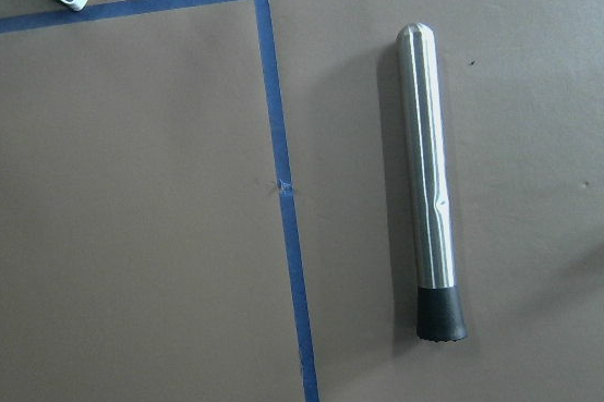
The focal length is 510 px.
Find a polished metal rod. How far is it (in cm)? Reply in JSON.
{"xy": [441, 315], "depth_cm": 33.4}
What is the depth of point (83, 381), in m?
0.36
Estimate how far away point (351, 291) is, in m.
0.36
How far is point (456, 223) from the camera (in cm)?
35.2
